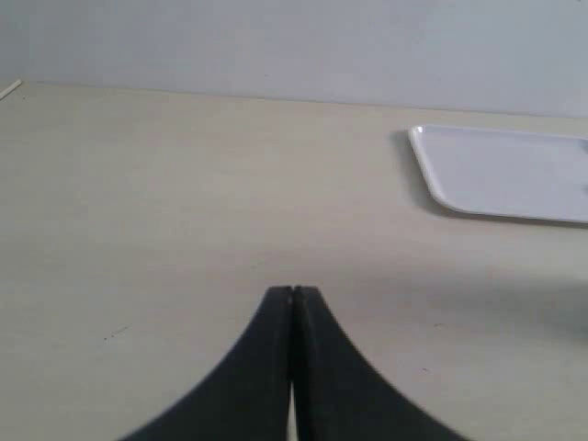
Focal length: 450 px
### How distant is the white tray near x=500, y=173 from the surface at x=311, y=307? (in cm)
About 50.9 cm, straight-line.

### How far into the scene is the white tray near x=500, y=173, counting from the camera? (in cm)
Estimated at 54.3 cm.

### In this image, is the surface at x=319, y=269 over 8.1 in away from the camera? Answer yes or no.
yes

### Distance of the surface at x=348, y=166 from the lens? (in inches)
20.9 in or so.

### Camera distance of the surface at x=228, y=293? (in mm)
355 mm, roughly.

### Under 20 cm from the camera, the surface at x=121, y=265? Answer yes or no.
no

